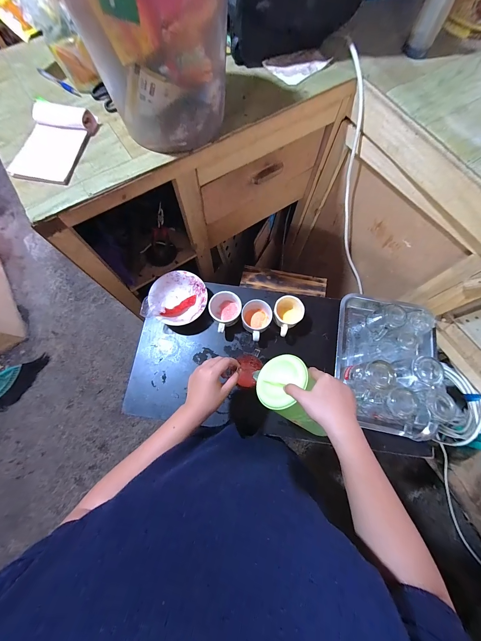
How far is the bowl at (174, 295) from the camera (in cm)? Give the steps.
Endpoints: (147, 298), (207, 298)
Actual size ≈ 16.9 cm
Size in pixels = 207 - 147 = 60 px
Focal length ≈ 240 px
Depth = focal length · actual size / size in pixels = 240 · 16.9 / 60 = 67.6 cm
